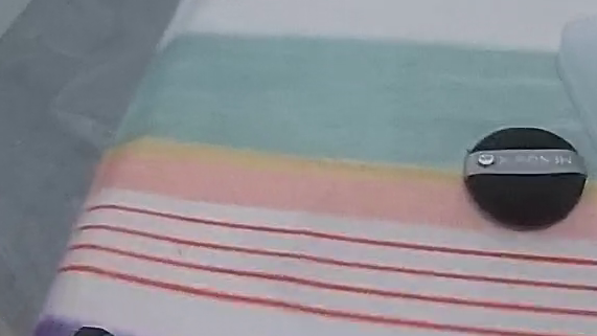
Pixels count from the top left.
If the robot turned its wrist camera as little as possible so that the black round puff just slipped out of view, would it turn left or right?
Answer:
left
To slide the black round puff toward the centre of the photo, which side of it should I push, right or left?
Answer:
right
